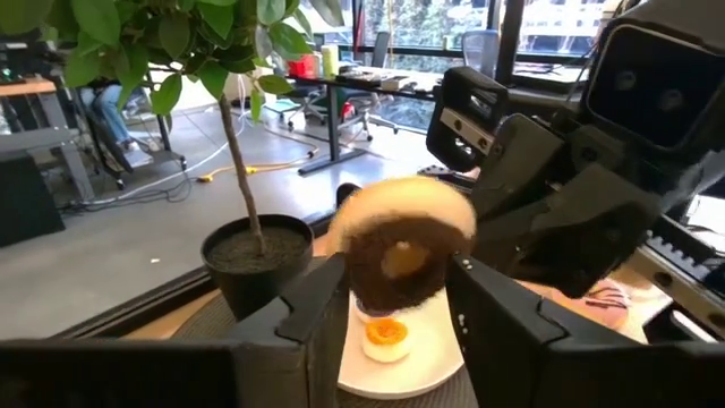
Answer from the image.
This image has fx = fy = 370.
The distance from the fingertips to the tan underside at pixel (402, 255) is 0.5 centimetres.
